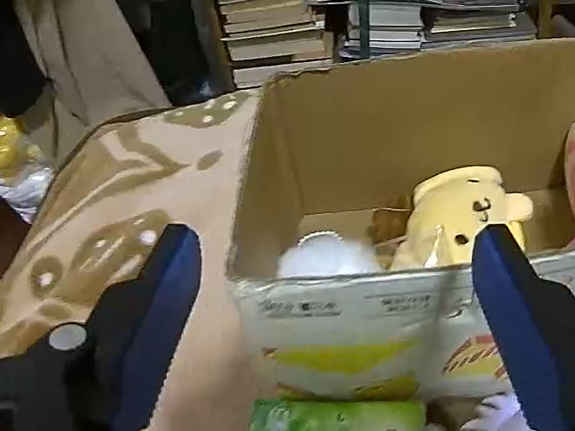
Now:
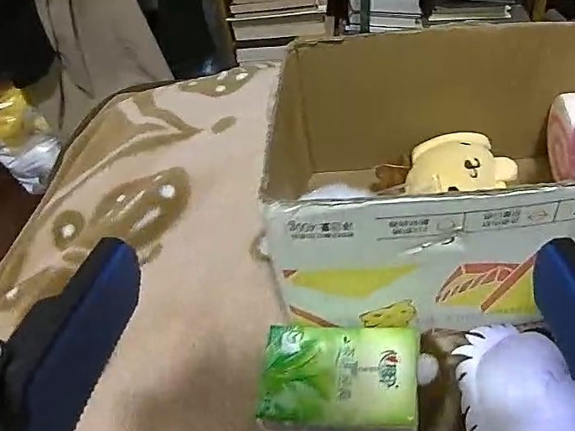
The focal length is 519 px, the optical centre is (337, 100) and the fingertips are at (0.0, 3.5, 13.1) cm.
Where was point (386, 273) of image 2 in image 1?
[382, 349]
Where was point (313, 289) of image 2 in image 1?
[299, 365]
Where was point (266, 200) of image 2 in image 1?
[234, 278]
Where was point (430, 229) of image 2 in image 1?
[431, 305]
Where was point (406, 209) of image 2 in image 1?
[402, 285]
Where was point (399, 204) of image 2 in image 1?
[392, 281]
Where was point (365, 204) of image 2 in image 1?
[352, 282]
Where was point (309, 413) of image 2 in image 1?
out of view
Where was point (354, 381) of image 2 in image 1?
out of view
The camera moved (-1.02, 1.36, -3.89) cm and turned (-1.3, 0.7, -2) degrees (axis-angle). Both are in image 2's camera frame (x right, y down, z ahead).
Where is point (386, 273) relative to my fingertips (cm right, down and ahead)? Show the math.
Same point in image 1: (382, 349)
Lens distortion: too large to triangulate
Depth by eye ~ 22.0 cm
Right of the camera ~ 2.2 cm
Down from the camera ~ 7.7 cm
From the fingertips = (right, down, depth) - fingertips = (2.2, 7.7, 22.0) - (0.0, 3.5, 13.1) = (2.2, 4.2, 8.9) cm
Would closing now pinch that exact spot? no
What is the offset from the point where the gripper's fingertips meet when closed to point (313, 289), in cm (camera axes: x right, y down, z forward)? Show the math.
Same point in image 1: (299, 365)
Lens distortion: too large to triangulate
Depth by eye ~ 22.7 cm
Right of the camera ~ -1.1 cm
Down from the camera ~ 8.7 cm
From the fingertips = (right, down, depth) - fingertips = (-1.1, 8.7, 22.7) - (0.0, 3.5, 13.1) = (-1.1, 5.2, 9.6) cm
Would closing now pinch that exact spot? no
